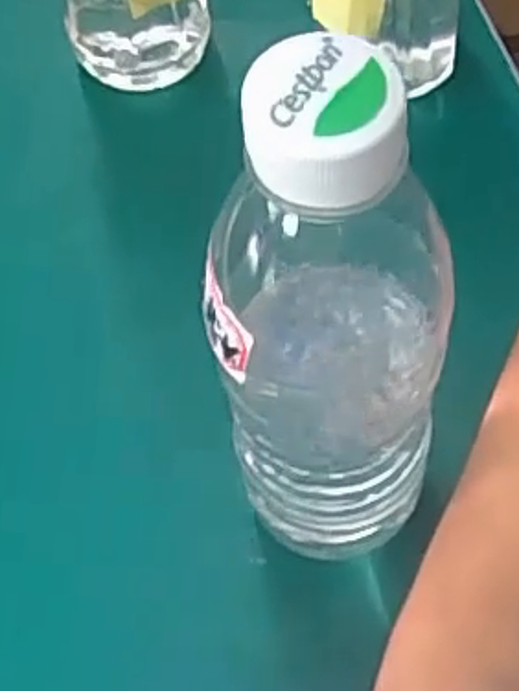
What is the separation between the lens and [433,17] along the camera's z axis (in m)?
0.460

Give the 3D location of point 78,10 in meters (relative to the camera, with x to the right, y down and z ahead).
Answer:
(-0.083, -0.153, 0.459)

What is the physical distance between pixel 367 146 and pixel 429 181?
0.301 meters

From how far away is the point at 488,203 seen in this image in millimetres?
486

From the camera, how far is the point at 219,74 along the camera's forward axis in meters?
0.489

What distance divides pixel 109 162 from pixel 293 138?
0.952 ft

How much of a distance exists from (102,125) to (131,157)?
0.023 m

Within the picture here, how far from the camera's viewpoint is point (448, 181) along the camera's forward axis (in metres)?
0.480

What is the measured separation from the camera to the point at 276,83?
0.628ft

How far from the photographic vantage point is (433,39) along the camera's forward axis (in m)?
0.465

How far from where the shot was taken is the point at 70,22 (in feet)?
1.531

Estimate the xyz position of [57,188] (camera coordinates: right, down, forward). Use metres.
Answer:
(-0.091, -0.072, 0.470)

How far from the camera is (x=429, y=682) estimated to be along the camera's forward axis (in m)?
0.272

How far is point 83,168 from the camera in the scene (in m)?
0.467

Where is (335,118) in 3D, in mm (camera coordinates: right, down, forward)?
(14, -42, 187)
